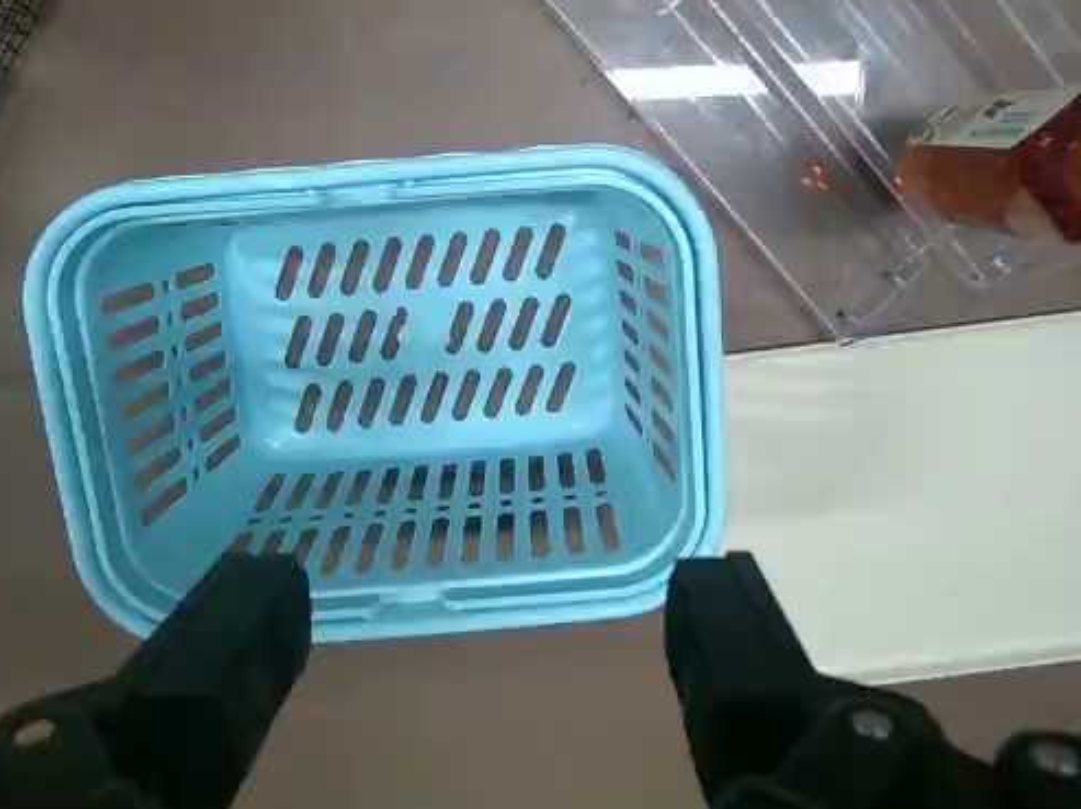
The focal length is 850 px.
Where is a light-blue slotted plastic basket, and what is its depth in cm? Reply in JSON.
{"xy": [428, 380], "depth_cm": 58.0}
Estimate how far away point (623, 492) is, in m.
0.499
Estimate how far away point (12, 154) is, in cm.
55.0
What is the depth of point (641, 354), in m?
0.502
